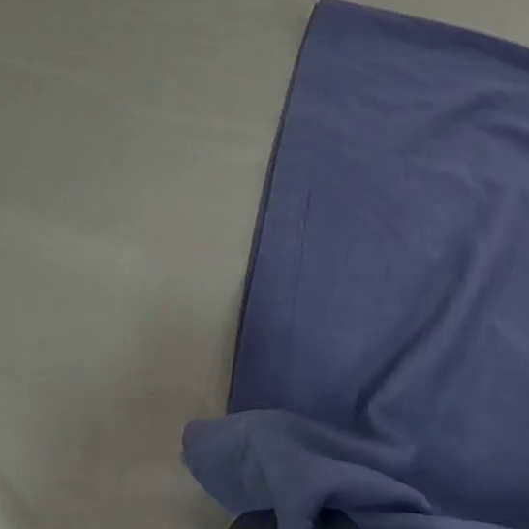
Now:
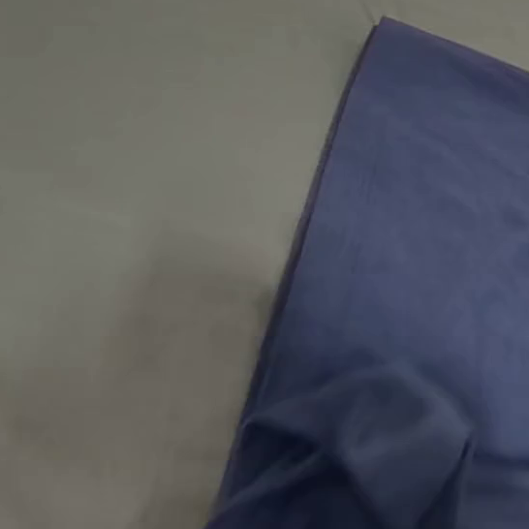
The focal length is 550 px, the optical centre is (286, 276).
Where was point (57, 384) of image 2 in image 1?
[123, 233]
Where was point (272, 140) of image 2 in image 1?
[248, 88]
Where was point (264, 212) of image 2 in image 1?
[248, 128]
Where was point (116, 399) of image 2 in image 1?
[163, 237]
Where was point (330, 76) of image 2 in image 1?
[285, 46]
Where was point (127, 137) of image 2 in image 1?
[147, 95]
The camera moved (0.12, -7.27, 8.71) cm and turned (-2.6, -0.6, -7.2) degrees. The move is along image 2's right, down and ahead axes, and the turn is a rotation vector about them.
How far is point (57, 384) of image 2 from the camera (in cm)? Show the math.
In image 1: (123, 233)
Lens distortion: too large to triangulate
Depth by eye ≈ 15.7 cm
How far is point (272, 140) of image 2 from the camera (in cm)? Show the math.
In image 1: (248, 88)
Lens distortion: too large to triangulate
Depth by eye ≈ 22.9 cm
